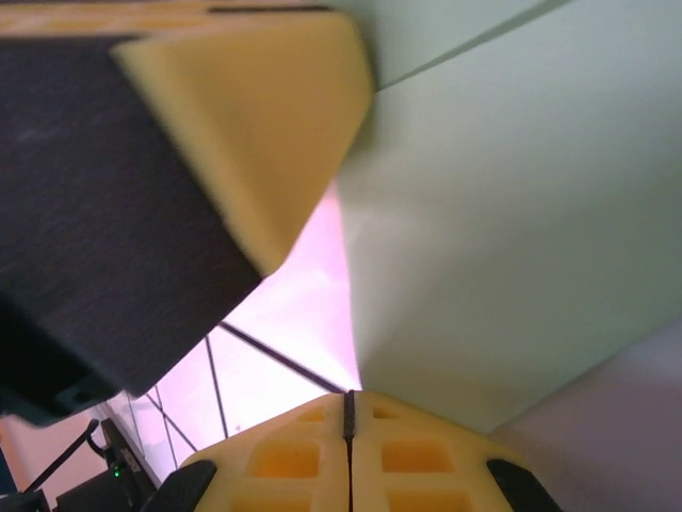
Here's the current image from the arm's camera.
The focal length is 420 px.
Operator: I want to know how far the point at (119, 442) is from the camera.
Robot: 43.7 centimeters.
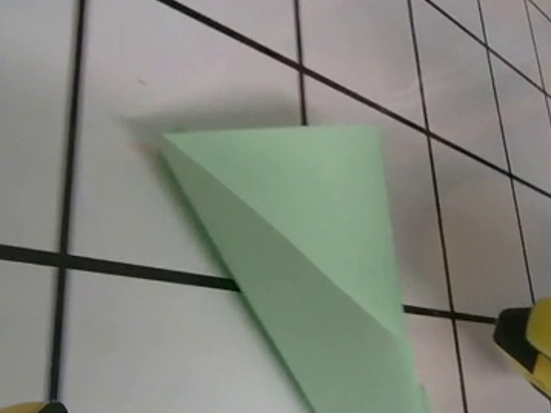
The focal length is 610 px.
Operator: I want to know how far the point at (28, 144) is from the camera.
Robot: 16.9 centimeters.
